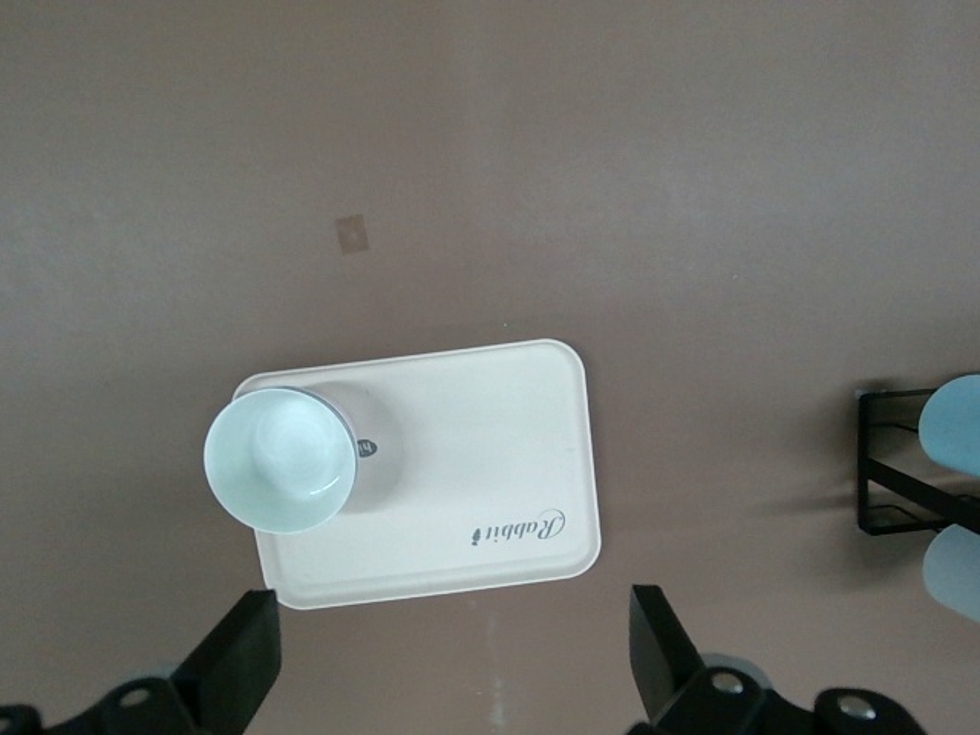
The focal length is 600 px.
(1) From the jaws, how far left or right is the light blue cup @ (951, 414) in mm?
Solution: right: 350
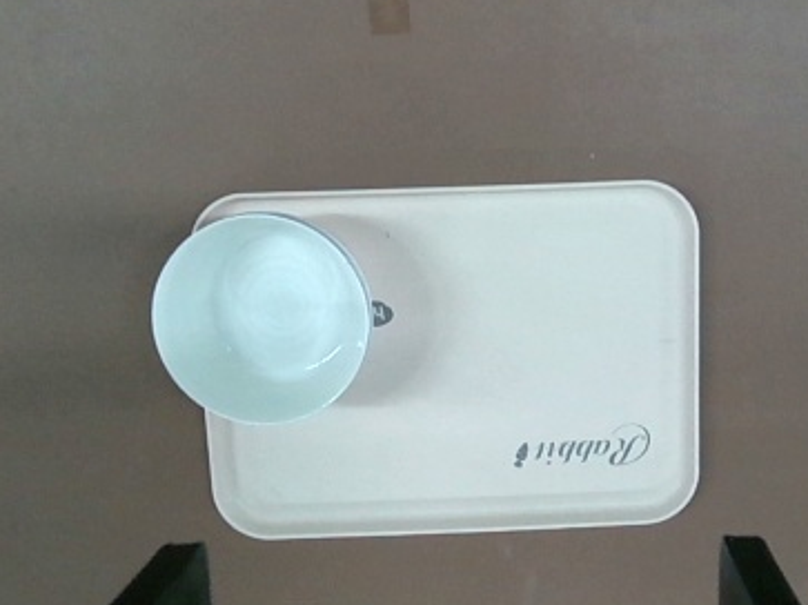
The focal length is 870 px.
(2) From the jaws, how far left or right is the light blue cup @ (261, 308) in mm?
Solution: left: 147
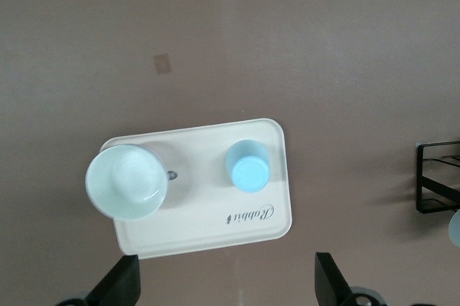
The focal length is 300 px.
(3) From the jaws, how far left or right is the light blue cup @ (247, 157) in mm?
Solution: right: 10
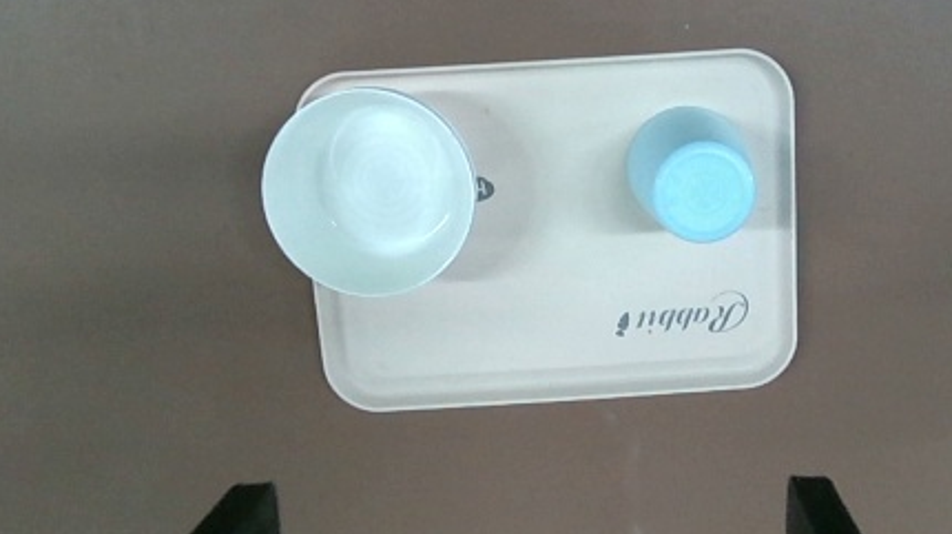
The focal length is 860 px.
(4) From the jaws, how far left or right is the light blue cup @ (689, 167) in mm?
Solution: right: 62
